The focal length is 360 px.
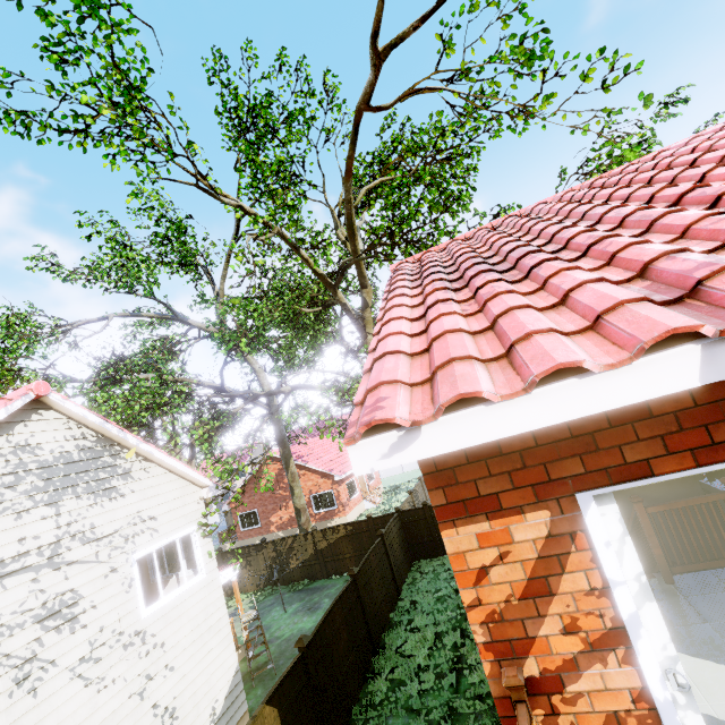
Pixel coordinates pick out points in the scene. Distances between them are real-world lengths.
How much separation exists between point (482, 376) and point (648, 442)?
1246 millimetres

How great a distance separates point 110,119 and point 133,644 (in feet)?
37.1

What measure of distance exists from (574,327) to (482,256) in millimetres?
2962

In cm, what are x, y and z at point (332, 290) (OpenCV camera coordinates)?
(-110, -262, 1323)

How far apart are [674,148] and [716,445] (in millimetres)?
6086

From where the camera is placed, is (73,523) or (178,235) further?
(178,235)

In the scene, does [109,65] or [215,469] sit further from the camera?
[215,469]

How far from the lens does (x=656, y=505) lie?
4.69 m

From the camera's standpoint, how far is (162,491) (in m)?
9.76

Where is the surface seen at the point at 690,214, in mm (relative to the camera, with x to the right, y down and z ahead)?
(2772, -1250, 3064)

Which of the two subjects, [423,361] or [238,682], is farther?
[238,682]

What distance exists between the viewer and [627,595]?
239cm

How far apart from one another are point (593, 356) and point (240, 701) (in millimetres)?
12930

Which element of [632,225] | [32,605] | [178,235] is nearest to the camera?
[632,225]

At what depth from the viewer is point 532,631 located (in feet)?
8.44

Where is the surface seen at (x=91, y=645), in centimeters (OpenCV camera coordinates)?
(-540, 563, 722)

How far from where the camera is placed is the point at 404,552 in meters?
16.6

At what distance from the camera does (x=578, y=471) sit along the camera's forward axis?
255 cm

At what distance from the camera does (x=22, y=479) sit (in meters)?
7.07

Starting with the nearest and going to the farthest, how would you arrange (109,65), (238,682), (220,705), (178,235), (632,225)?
(632,225), (109,65), (220,705), (238,682), (178,235)

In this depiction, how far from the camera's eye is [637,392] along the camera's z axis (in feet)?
6.40

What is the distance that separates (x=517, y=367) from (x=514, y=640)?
6.53 ft

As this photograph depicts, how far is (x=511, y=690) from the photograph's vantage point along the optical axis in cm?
246
